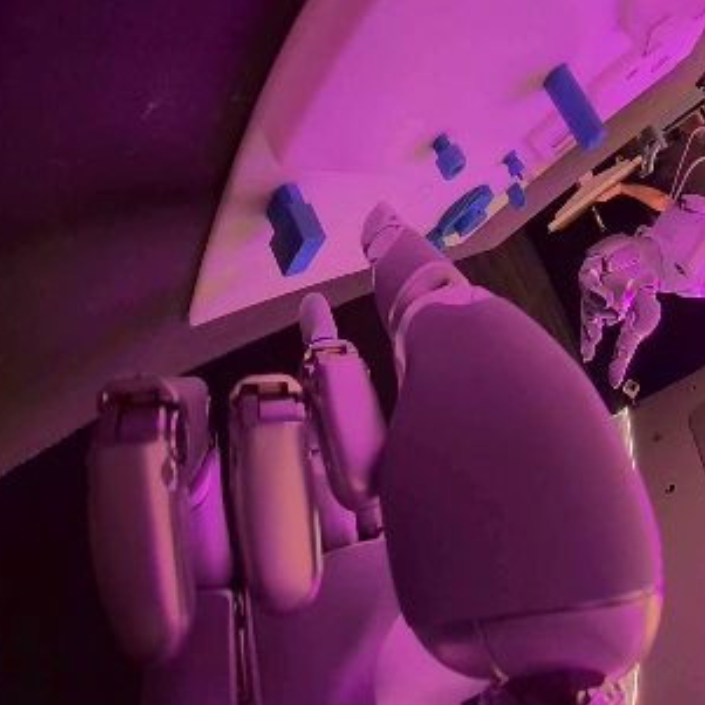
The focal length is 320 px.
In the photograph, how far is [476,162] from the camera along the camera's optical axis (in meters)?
0.207

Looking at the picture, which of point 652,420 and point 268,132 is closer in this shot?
point 268,132

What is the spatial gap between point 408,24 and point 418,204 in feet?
0.535

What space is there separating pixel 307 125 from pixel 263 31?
0.026 meters

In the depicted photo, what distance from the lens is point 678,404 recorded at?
175.6 centimetres

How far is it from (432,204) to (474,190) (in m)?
0.052

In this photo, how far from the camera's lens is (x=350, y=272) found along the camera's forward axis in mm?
275

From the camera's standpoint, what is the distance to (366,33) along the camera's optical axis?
6.3 centimetres

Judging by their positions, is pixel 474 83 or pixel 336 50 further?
pixel 474 83

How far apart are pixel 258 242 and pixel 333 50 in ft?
0.307

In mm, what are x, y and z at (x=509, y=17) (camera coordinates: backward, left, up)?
(-71, -47, 89)

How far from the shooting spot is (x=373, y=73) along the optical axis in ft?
0.249

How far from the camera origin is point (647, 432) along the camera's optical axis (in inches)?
73.27

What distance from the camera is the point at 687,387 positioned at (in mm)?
1771

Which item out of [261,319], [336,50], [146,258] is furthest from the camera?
[261,319]

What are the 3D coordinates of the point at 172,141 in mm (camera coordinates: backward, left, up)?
(-81, 57, 51)

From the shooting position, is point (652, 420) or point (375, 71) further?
point (652, 420)

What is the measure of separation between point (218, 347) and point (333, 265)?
10.6 cm

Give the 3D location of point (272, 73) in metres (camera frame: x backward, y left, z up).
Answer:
(-0.080, 0.026, 0.066)

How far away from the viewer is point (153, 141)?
0.077m

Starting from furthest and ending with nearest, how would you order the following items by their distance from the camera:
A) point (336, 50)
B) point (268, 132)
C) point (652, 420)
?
1. point (652, 420)
2. point (268, 132)
3. point (336, 50)

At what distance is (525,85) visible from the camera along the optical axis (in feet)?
0.373

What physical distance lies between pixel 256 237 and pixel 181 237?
1.45 inches
